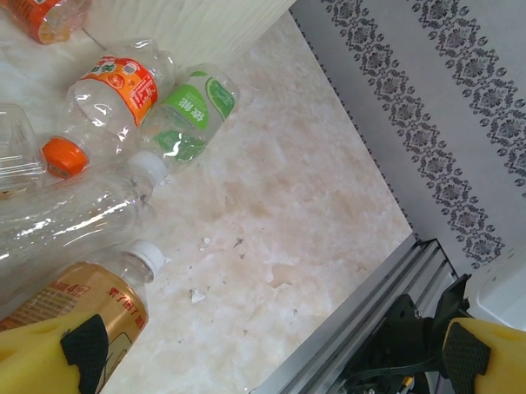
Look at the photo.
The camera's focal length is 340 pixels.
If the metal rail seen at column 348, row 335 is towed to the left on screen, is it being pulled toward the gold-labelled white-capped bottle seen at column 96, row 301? yes
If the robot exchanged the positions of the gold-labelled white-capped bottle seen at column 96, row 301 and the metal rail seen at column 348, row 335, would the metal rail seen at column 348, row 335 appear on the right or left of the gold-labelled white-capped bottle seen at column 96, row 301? left
